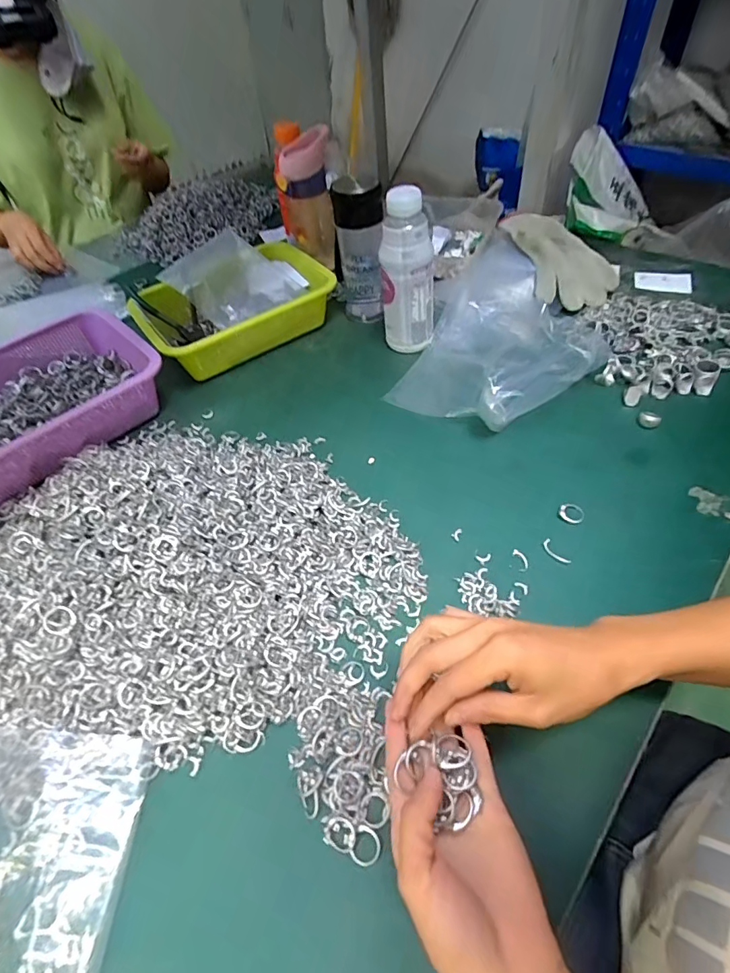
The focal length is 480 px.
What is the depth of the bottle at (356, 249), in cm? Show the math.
Opposite edges: (356, 180), (356, 320)
True size ≈ 19.8 cm
Apparent size = 320 - 180 = 140 px
Distance from the camera = focal length × true size / apparent size = 480 × 19.8 / 140 = 67.9 cm
